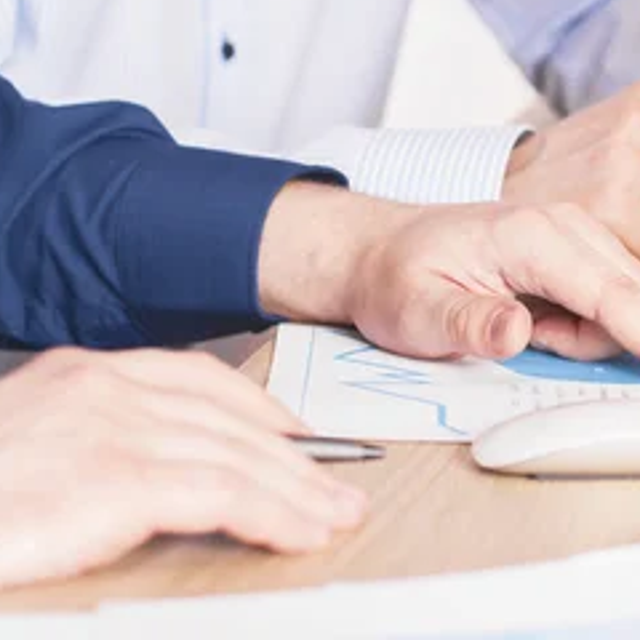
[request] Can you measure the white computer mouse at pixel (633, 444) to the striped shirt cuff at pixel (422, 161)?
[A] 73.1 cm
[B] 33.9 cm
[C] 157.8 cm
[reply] [B]
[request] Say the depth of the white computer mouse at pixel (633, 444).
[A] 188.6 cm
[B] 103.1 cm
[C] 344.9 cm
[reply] [B]
